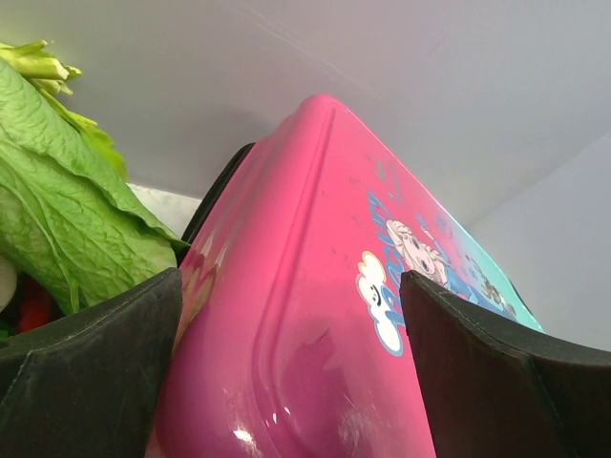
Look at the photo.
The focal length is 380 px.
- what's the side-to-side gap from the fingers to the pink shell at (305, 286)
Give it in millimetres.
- Roughly 5 mm right.
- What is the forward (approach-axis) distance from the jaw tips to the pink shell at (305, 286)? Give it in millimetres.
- Estimated 7 mm.
